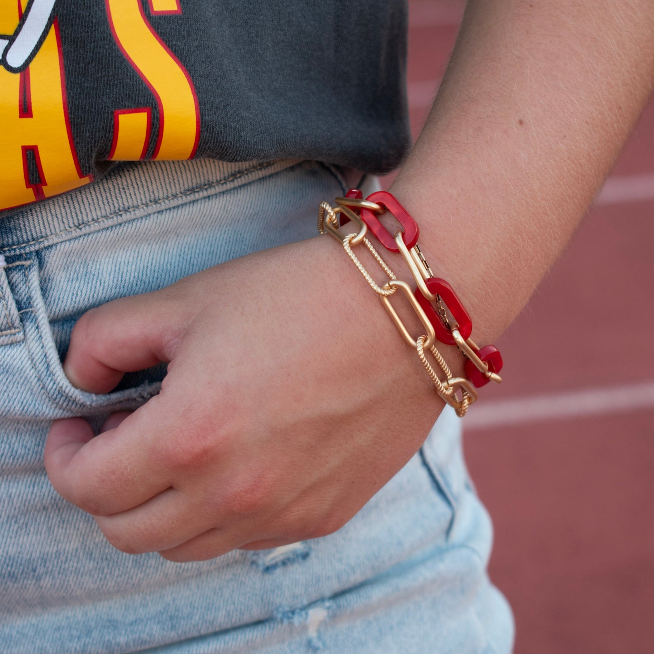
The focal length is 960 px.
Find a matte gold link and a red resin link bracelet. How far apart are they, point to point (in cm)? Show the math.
Matte gold link: at (415, 309), depth ~ 24.0 cm
Red resin link bracelet: at (432, 284), depth ~ 24.0 cm
Offset in the image plane ~ 0.7 cm
Depth offset = 24.0 - 24.0 = 0.0 cm
Straight-line distance = sqrt(offset in the image plane**2 + depth offset**2) = sqrt(0.7**2 + 0.0**2) = 0.7 cm
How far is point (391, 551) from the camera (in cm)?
29.8
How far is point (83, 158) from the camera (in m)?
0.242
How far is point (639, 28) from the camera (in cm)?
25.6
